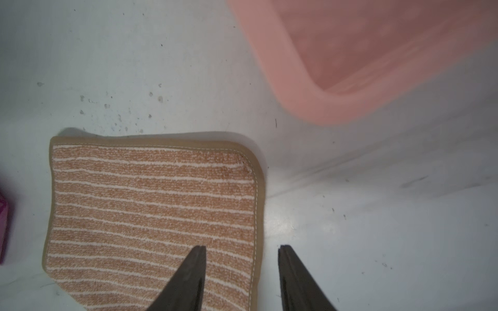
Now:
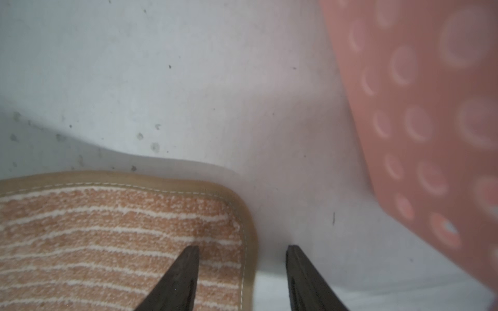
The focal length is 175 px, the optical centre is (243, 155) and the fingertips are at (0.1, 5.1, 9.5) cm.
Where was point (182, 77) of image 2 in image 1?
[169, 50]
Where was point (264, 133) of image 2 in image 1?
[223, 74]
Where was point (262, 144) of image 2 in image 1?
[223, 82]
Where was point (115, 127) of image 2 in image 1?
[136, 92]
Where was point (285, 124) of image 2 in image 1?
[234, 65]
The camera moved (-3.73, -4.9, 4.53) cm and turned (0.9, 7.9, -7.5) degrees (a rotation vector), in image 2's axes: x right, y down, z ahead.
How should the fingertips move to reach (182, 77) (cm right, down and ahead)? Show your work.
Same point in image 1: (169, 50)
Lens distortion: small, but non-square pixels can throw off triangulation
Depth ~ 9.0 cm
Right of the camera ~ -3.1 cm
Down from the camera ~ -3.7 cm
Offset = (right, down, depth) - fingertips = (-3.1, -3.7, 9.0) - (0.1, 5.1, 9.5) = (-3.2, -8.8, -0.5) cm
Between the fingers? no
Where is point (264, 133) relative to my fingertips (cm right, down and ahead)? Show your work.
Same point in image 1: (223, 74)
Lens distortion: small, but non-square pixels can throw off triangulation
Depth ~ 9.0 cm
Right of the camera = (x - centre x) * depth / focal length = (264 - 243) * 9.0 / 175 = 1.1 cm
Down from the camera = (y - centre y) * depth / focal length = (133 - 155) * 9.0 / 175 = -1.1 cm
Offset = (right, down, depth) - fingertips = (1.1, -1.1, 9.0) - (0.1, 5.1, 9.5) = (1.0, -6.2, -0.5) cm
Between the fingers? no
